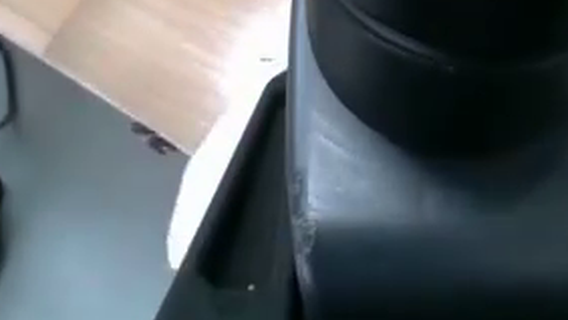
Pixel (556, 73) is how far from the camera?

5.8 centimetres

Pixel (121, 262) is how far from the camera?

150.9 centimetres

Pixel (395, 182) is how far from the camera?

7.1 centimetres

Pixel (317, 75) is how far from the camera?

7.5 centimetres

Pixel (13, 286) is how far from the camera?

168.5 centimetres

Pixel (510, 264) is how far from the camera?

7.0 centimetres

